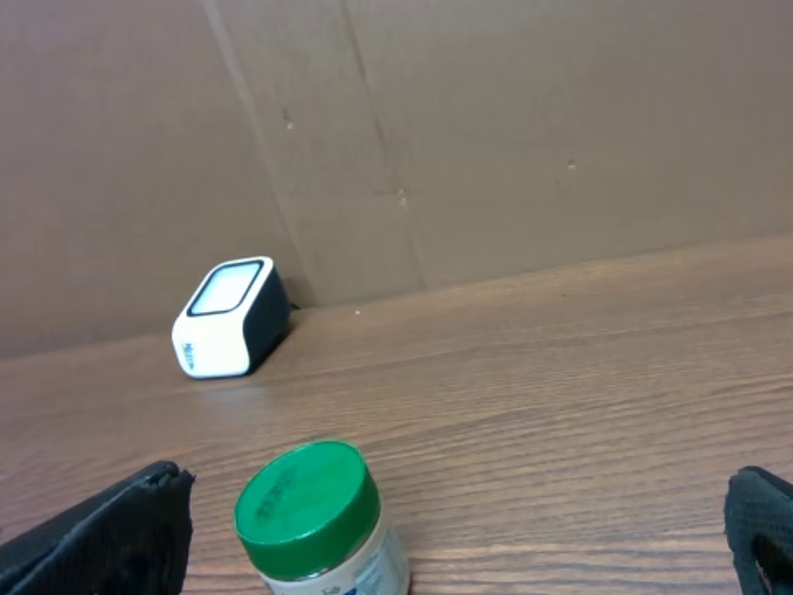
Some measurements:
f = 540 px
For pointing straight at the round green lid, is the needed shift up or down in the camera frame? Reply in plain English.
Aiming the end effector at the round green lid requires, in the camera image, a move down.
What left-right shift would put the TCP in line with the round green lid? (Unit: centimeters) Reply in plain English.
The lateral shift required before the jaws line up with the round green lid is 7.7 cm left.
